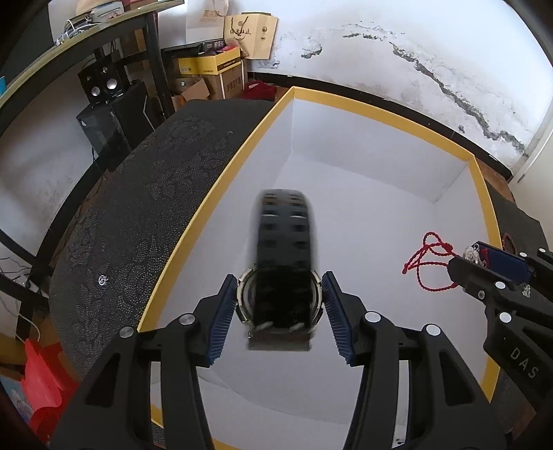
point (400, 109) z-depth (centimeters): 115.1
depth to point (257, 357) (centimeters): 16.3
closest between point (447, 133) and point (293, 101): point (293, 101)
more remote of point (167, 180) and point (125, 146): point (125, 146)
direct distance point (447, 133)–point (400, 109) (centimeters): 43.0
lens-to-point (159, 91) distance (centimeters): 60.2
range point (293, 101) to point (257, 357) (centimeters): 26.8
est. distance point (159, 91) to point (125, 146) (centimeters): 29.2
